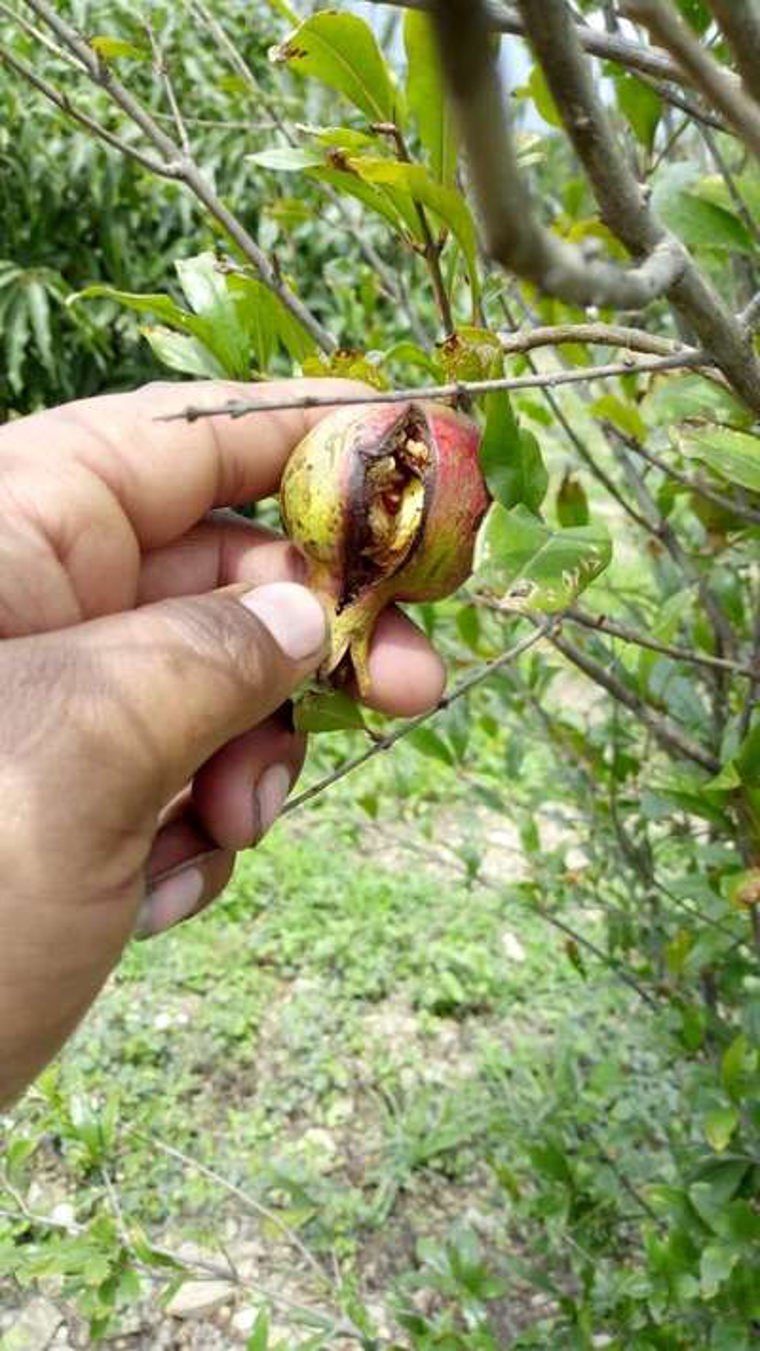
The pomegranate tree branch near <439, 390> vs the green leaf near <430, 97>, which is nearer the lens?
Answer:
the pomegranate tree branch
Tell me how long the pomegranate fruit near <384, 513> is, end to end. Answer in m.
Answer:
0.053 meters
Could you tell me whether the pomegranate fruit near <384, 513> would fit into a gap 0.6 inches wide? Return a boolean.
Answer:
false
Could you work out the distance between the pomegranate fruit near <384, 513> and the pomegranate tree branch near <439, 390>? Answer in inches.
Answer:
3.0 inches
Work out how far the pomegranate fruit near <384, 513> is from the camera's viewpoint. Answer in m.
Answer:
0.345 meters
